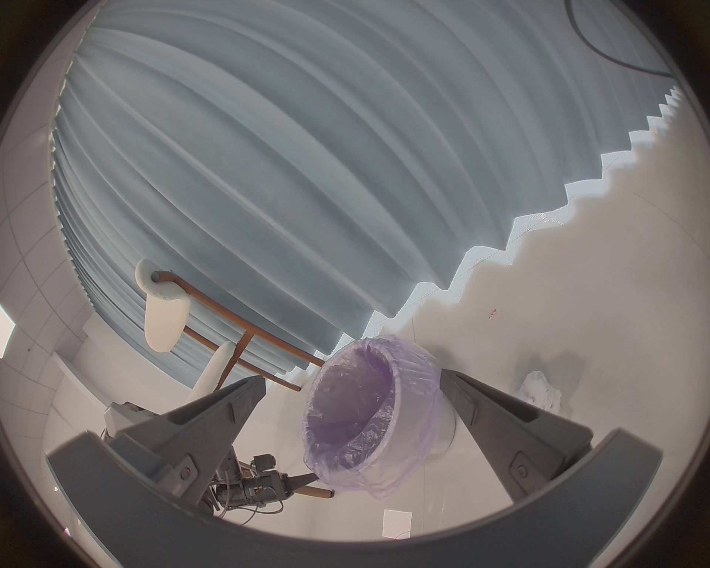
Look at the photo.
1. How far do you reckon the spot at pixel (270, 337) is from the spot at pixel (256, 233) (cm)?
roughly 34.1 cm
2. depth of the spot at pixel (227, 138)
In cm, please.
roughly 36.7 cm
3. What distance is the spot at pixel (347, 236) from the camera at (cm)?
roughly 54.3 cm
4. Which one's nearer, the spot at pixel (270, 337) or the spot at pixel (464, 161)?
the spot at pixel (464, 161)
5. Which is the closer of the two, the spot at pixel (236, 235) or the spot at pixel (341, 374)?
the spot at pixel (341, 374)
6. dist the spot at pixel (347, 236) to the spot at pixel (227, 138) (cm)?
roughly 43.0 cm
